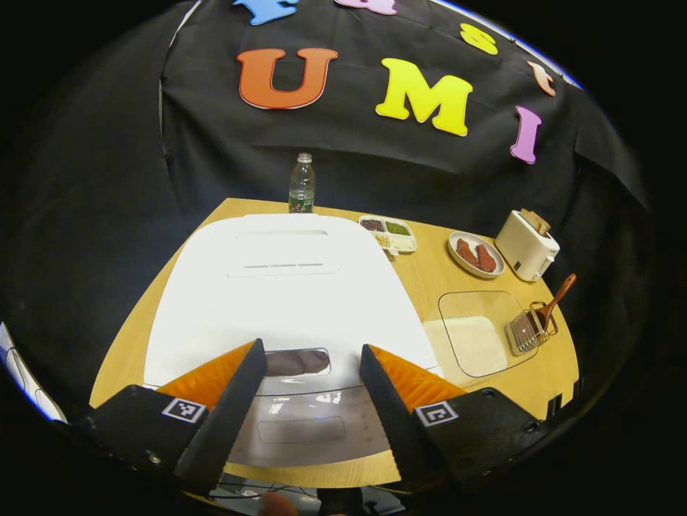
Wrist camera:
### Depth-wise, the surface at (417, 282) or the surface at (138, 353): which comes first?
the surface at (138, 353)

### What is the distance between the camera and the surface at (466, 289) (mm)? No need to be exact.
about 470 mm

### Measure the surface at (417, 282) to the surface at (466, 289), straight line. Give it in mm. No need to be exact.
about 131 mm

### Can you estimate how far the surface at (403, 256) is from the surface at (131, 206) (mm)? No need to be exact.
about 832 mm

